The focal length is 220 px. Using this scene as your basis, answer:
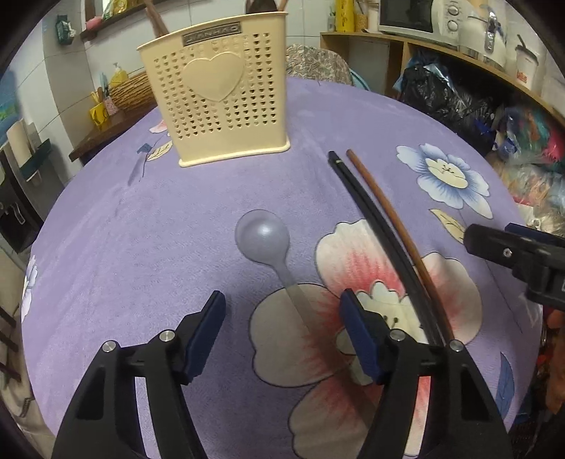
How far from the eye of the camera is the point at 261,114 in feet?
0.623

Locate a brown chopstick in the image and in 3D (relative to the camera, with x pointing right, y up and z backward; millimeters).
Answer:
(393, 216), at (88, 17, -156)

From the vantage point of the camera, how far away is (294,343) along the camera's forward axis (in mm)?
109

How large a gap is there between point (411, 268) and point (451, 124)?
63.7 cm

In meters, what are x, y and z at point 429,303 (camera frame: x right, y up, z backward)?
(0.096, -0.043, -0.113)

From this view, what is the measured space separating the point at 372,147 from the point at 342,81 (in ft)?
2.279

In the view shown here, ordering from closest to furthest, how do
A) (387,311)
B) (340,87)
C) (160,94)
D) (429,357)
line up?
(429,357) < (387,311) < (160,94) < (340,87)

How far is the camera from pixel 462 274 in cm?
12.2

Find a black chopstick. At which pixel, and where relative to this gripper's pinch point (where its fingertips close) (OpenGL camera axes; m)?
(367, 211), offset (0.066, 0.055, -0.030)

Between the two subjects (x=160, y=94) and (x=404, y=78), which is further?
(x=404, y=78)

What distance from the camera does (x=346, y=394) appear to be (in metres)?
0.088

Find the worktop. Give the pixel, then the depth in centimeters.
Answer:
(141, 230), 16.7 centimeters

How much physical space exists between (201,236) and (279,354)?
103 mm

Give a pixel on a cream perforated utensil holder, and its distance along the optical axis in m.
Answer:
(215, 99), 0.168 m

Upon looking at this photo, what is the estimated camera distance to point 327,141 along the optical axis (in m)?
0.237

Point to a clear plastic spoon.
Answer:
(263, 236)

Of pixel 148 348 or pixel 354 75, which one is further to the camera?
pixel 354 75

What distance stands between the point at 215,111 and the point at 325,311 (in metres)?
0.201

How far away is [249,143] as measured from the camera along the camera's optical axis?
216mm

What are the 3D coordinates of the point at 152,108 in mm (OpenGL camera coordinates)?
(-444, 438, -541)

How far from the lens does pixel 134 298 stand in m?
0.126

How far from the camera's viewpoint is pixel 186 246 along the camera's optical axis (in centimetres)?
15.3
